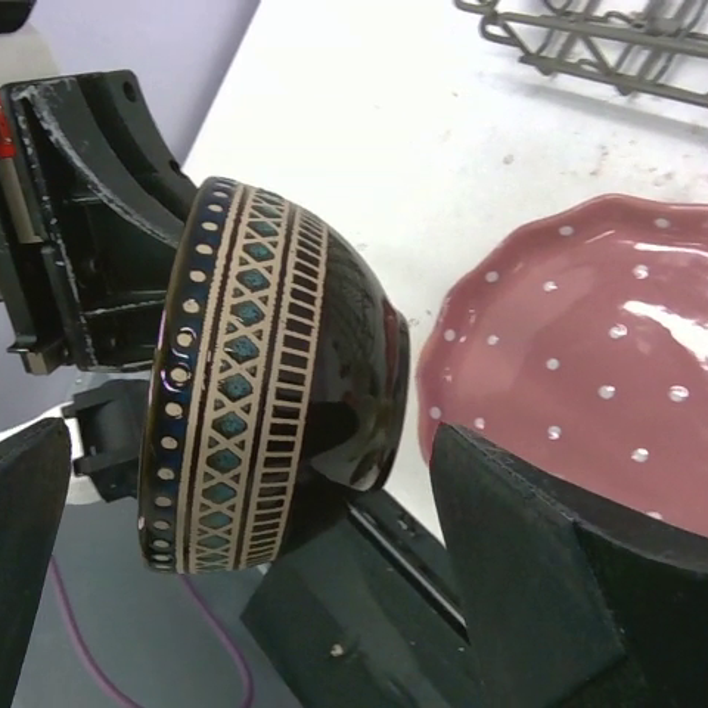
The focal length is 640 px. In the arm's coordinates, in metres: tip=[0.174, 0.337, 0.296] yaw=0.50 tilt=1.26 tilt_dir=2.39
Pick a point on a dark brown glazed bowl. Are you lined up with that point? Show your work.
Dark brown glazed bowl: at (282, 362)
Where the gripper would land if it went straight down: (249, 431)
Error right in the picture ≈ 0.014 m
Error up in the picture ≈ 0.014 m
Picture right, in the arm's axes = (cos(yaw), sin(yaw)) = (cos(0.50), sin(0.50)) = (0.878, 0.479)
Picture up, in the arm's axes = (-sin(yaw), cos(yaw)) = (-0.479, 0.878)
Move = error right × picture right + error up × picture up = 0.014 × (0.878, 0.479) + 0.014 × (-0.479, 0.878) = (0.006, 0.019) m
New position = tip + move = (0.174, 0.337) + (0.006, 0.019) = (0.180, 0.356) m
Length of the move = √(0.006² + 0.019²) = 0.01992 m
Lined up (within 0.02 m)? 0.01992 < 0.02, so yes
